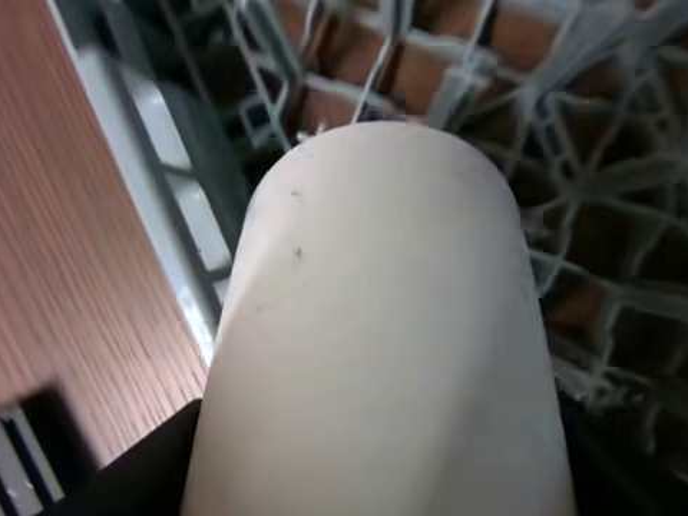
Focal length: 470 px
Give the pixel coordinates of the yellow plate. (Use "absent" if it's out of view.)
absent
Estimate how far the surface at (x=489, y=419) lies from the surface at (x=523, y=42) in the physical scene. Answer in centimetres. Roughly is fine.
Just about 21 centimetres.
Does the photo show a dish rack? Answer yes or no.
yes
